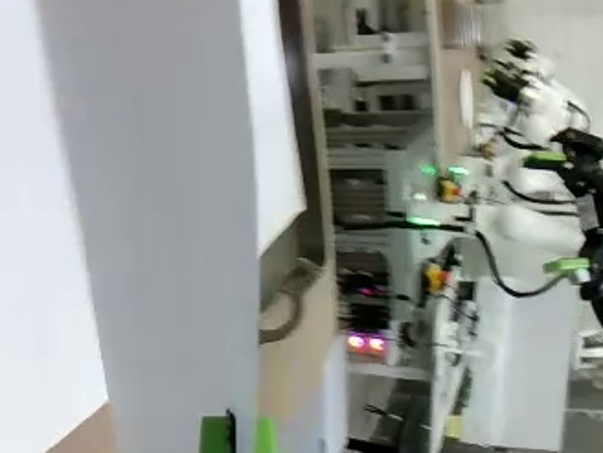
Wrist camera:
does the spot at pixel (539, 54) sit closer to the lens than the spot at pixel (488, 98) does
nope
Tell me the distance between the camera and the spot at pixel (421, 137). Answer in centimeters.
236
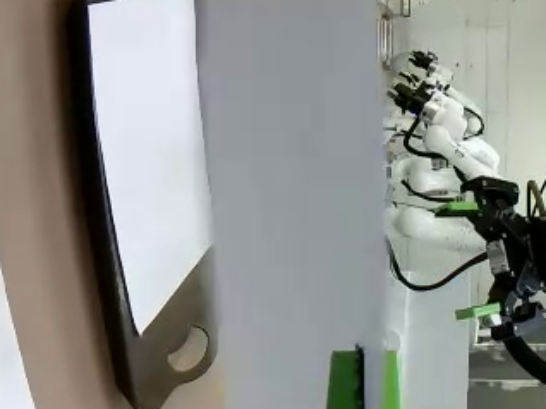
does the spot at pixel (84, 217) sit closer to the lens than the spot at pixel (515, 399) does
yep
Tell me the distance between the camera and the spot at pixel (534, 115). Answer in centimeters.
444
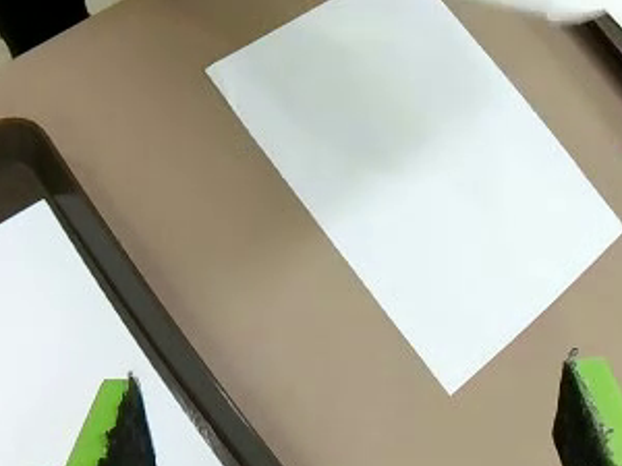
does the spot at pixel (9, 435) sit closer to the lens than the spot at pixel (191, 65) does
yep
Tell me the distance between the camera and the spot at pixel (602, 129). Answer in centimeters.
61
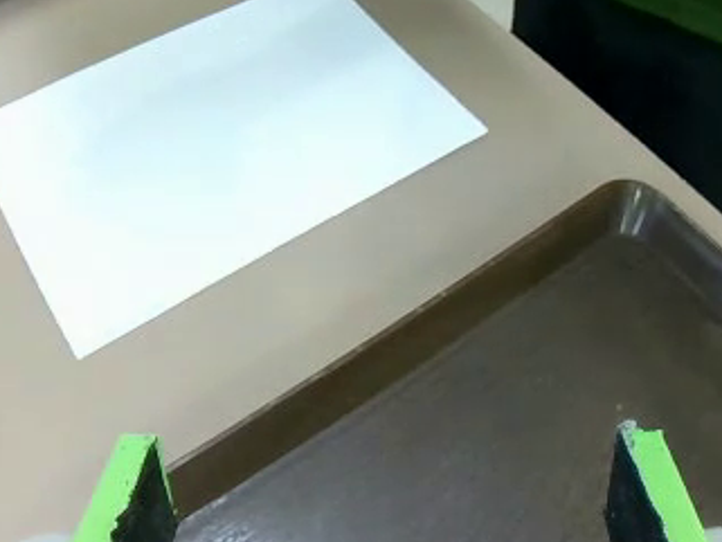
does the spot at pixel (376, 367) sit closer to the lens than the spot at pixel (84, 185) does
yep
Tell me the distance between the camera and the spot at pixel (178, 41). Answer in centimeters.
58
